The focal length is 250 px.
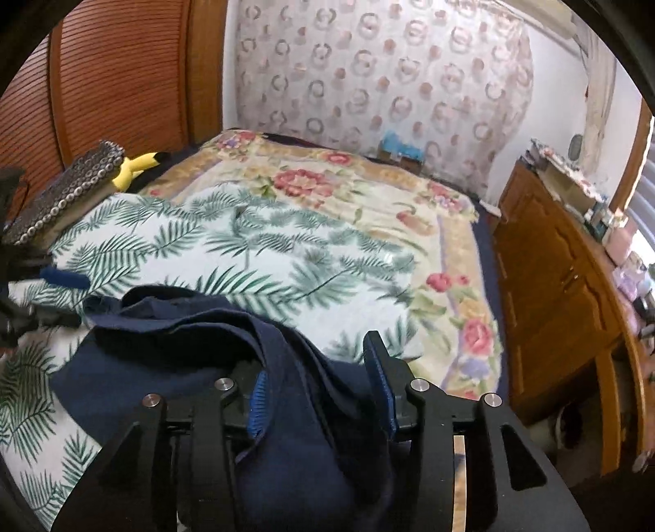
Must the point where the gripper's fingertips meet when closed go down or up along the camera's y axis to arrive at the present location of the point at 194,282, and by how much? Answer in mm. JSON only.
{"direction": "up", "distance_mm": 25}

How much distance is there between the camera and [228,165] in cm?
100.2

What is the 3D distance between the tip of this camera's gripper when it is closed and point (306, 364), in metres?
0.015

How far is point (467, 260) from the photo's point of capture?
2.445 feet

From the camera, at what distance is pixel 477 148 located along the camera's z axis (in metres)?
1.361

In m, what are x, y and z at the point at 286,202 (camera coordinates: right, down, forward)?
(-0.114, -0.232, 0.825)

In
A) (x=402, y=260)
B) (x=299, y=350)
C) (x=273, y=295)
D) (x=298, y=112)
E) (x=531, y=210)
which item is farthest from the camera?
(x=298, y=112)

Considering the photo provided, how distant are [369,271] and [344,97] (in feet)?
4.992

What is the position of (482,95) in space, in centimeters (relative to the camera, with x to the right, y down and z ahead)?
(107.5, -116.7, 109.7)

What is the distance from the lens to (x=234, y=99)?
5.607 ft

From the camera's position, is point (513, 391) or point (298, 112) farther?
point (298, 112)

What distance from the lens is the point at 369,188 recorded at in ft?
3.222

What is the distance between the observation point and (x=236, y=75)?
5.059ft

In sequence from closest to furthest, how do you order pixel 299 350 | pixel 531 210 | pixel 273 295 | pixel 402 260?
pixel 299 350, pixel 273 295, pixel 402 260, pixel 531 210

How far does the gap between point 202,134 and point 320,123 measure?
87.7cm

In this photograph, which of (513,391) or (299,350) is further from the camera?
(513,391)

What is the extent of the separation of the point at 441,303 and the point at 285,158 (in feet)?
3.060

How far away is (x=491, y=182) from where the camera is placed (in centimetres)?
148.9

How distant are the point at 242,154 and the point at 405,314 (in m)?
1.145

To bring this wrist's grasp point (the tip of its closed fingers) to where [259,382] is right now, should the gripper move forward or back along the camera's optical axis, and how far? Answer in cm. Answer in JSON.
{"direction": "back", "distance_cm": 4.7}

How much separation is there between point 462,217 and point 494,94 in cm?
109.2

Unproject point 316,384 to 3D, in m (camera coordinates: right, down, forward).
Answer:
(-0.002, 0.058, 0.121)

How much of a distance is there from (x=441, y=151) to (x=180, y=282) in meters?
1.828

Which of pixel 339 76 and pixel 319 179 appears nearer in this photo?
pixel 319 179

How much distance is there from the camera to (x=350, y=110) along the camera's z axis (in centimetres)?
155.1

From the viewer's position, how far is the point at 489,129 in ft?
4.042

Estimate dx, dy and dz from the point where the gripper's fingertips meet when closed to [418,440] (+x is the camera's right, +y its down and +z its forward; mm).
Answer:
(25, 9, -76)
